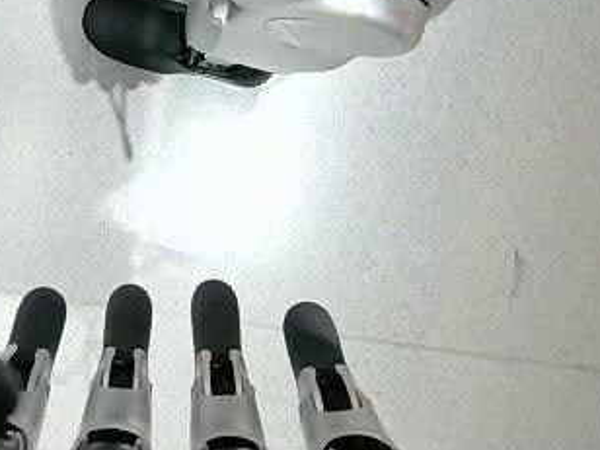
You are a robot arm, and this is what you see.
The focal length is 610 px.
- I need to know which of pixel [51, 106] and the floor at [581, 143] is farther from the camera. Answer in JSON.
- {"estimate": "floor at [581, 143]"}
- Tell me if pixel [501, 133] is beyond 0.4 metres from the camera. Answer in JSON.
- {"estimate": true}
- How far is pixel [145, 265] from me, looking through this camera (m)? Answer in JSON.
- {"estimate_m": 0.596}
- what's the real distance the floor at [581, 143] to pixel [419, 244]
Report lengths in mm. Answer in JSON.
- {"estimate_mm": 173}
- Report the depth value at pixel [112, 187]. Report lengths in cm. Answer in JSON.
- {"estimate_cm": 57.1}
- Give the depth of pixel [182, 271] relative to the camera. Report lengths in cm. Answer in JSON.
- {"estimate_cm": 60.6}
